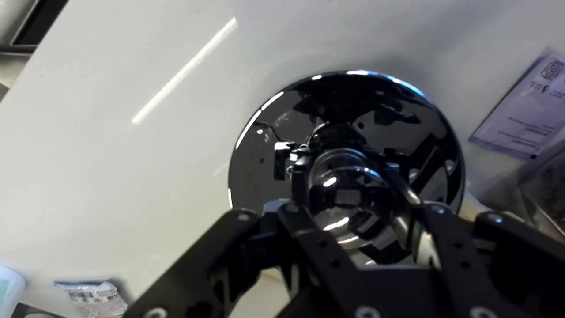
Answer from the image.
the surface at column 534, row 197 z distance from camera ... 24.2 cm
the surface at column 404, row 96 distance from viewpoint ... 17.6 cm
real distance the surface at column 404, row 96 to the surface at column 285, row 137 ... 7.0 cm
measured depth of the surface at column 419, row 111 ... 17.8 cm
